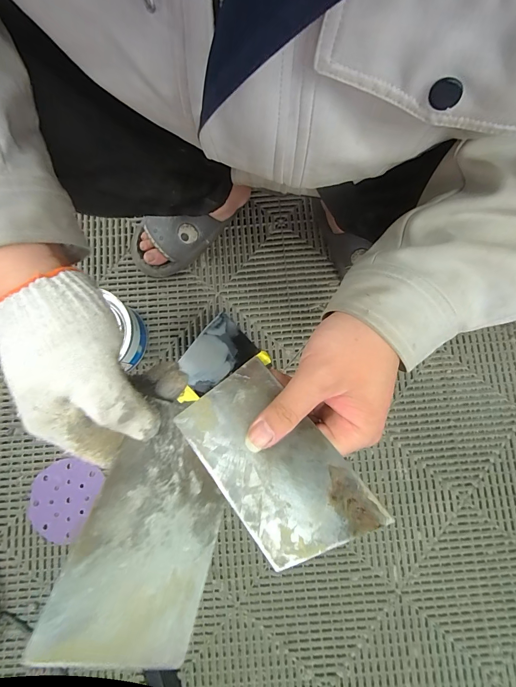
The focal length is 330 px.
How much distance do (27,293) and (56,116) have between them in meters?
0.194

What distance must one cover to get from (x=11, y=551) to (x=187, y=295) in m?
0.545

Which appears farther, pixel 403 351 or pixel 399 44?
pixel 403 351

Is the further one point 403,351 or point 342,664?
point 342,664

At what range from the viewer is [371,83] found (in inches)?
6.13

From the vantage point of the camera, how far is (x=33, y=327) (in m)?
0.178

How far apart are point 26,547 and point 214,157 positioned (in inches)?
27.36

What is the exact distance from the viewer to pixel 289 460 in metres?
0.218

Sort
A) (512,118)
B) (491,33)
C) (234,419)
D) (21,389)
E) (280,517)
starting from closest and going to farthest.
(491,33) < (512,118) < (21,389) < (280,517) < (234,419)

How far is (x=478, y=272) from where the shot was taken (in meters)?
0.213

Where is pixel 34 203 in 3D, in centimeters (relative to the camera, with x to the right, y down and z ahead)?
(-14.0, -8.8, 20.7)

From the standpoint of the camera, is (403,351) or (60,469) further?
(60,469)

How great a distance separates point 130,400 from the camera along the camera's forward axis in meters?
0.192

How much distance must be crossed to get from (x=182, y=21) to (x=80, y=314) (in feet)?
0.509

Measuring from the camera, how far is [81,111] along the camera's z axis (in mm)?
287

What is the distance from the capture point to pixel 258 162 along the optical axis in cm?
22.5

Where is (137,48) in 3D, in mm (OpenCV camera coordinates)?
(-69, -168, 188)

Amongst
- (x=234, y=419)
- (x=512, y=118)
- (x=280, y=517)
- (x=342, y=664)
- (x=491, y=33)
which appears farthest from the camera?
(x=342, y=664)

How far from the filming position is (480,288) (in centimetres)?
21.7

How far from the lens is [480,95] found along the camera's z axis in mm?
144

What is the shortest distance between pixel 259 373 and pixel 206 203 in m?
0.410

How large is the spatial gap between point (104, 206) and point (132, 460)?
1.000ft

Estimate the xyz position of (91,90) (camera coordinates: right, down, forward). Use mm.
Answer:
(-143, -217, 283)
